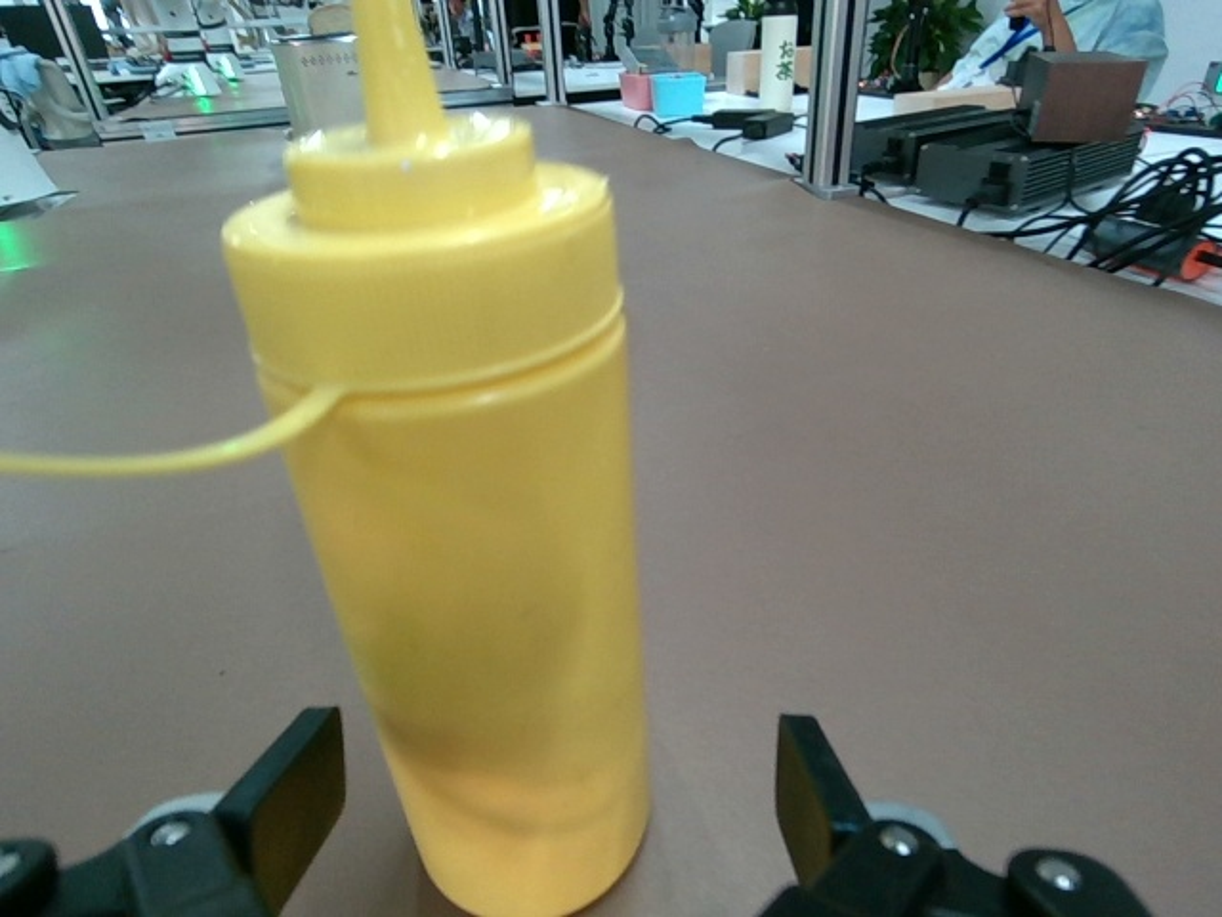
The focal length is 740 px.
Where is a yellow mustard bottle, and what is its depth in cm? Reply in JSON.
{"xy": [430, 277], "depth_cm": 9.4}
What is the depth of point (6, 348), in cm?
54.5
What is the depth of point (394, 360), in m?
0.10
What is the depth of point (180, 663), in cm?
25.9
